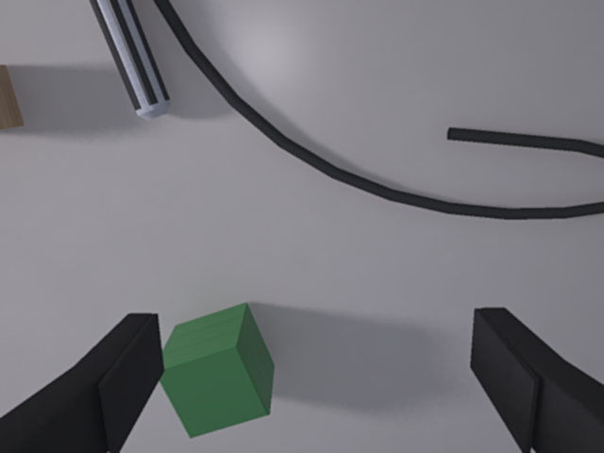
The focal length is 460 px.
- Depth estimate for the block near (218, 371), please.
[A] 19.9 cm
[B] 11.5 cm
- [A] 19.9 cm
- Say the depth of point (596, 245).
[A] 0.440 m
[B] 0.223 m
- [B] 0.223 m
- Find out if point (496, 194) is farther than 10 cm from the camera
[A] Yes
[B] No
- [A] Yes
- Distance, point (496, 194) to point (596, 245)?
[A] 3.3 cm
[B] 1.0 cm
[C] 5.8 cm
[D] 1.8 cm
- [C] 5.8 cm
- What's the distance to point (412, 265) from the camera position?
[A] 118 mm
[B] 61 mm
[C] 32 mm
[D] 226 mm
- [D] 226 mm
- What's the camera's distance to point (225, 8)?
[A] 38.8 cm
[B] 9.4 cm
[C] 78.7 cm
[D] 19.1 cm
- [D] 19.1 cm
